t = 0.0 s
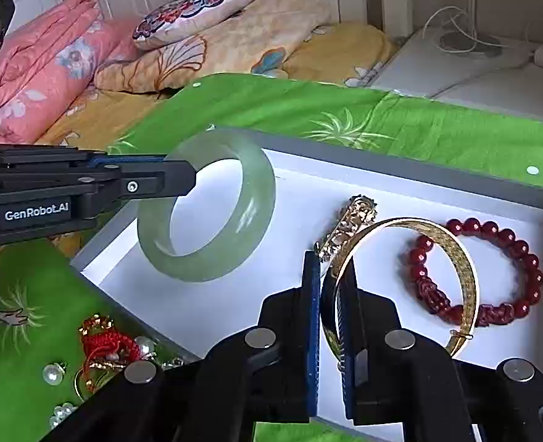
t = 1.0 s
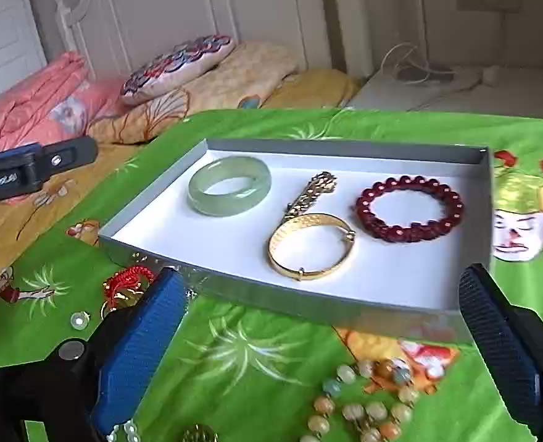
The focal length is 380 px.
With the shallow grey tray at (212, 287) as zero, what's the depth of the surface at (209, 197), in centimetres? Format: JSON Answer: {"value_cm": 8.2}
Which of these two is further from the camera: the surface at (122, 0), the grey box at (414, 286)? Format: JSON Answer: {"value": "surface at (122, 0)"}
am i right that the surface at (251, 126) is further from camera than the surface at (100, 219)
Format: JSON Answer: {"value": true}
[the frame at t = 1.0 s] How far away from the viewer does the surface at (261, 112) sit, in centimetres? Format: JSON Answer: {"value_cm": 51.1}
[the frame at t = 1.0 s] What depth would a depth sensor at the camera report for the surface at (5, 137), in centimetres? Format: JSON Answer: {"value_cm": 87.8}
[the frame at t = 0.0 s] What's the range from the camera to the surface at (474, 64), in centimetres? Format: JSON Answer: {"value_cm": 65.2}
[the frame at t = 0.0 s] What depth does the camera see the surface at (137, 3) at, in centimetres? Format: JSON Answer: {"value_cm": 134.5}
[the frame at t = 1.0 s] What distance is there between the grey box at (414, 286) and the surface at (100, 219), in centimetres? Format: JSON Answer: {"value_cm": 32.1}
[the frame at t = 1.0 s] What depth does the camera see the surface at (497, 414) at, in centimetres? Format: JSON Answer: {"value_cm": 14.7}
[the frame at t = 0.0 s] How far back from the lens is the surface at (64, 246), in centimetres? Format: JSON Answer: {"value_cm": 29.6}
